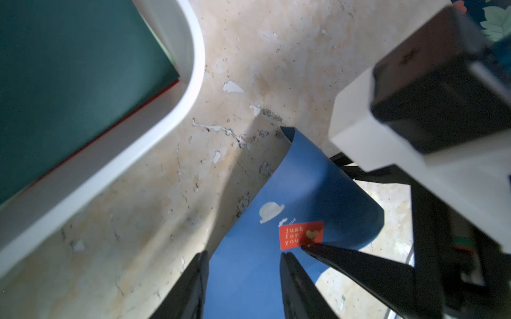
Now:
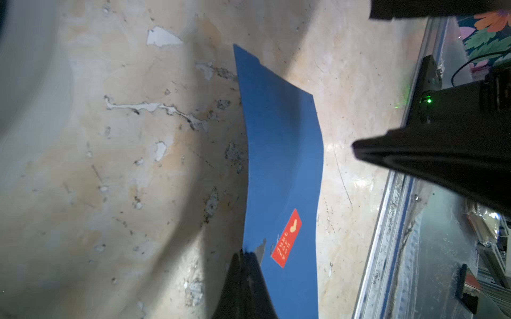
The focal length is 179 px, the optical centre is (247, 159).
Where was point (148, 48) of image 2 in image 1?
[222, 93]
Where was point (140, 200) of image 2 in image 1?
[198, 187]
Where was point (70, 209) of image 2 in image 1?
[160, 181]
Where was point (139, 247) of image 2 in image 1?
[190, 219]
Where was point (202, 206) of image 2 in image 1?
[236, 203]
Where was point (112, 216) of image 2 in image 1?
[180, 192]
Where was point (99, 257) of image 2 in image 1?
[167, 217]
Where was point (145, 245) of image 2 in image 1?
[194, 219]
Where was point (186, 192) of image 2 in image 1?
[228, 189]
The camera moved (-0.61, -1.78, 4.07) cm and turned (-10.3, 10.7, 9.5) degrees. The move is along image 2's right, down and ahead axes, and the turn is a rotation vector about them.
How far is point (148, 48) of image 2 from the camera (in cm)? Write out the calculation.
Same point in image 1: (222, 93)
Lens distortion: small, but non-square pixels can throw off triangulation
Depth by eye ≈ 10.5 cm
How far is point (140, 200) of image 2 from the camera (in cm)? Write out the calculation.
Same point in image 1: (198, 187)
Lens distortion: small
Corrected for the turn = (198, 187) rotated by (10.3, -10.7, -9.5) degrees = (164, 166)
Parallax in y = 166 − 200 = -34 px
Pixels from centre = 166 − 159 = 7 px
Depth = (focal length × move down − pixels from centre × move ahead) ÷ parallax = (179 × (-1.78) − 7 × 4.07) ÷ (-34) = (-318.62 − 28.49) ÷ (-34) = -347.11 ÷ (-34) = 10.2 cm
